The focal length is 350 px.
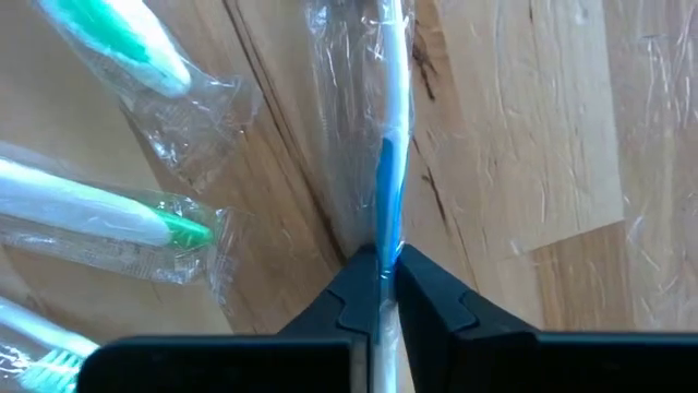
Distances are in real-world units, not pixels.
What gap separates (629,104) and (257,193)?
0.355 ft

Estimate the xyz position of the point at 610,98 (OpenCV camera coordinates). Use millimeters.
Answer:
(72, -27, 99)

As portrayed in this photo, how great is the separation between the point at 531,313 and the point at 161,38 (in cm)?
13.2

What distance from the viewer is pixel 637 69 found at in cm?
9.8

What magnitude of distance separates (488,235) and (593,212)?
0.113ft

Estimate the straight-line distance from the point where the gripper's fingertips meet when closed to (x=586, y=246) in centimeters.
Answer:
6.2

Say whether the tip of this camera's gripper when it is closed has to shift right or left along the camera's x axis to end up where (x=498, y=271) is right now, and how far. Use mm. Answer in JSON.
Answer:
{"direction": "right", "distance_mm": 34}

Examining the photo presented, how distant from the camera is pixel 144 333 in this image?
101mm

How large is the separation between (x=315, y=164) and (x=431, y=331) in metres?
0.050

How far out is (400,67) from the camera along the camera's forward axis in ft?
0.289

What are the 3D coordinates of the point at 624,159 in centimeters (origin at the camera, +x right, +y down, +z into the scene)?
(8.0, -1.1, 10.5)

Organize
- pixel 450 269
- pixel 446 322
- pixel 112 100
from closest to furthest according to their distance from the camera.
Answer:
pixel 446 322 < pixel 112 100 < pixel 450 269

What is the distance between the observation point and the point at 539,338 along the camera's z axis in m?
0.036

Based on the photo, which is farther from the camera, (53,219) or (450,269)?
(450,269)

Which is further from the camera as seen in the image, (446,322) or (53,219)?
(53,219)

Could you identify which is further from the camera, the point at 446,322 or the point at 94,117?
the point at 94,117

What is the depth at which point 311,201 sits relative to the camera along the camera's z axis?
0.318 ft

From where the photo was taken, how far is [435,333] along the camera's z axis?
0.066 m

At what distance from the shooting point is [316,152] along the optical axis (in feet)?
0.307

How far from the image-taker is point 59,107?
8.5cm

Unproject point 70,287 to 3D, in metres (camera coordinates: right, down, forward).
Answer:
(-0.075, 0.024, 0.092)

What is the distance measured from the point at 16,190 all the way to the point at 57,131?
0.016 meters

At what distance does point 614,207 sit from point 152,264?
0.448ft

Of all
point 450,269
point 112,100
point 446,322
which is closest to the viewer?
point 446,322

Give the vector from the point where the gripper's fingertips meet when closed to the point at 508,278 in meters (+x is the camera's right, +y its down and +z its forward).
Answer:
(0.038, 0.008, 0.003)

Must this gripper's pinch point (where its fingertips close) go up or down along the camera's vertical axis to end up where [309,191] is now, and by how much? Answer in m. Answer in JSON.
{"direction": "up", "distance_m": 0.020}

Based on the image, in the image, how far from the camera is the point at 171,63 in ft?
0.269
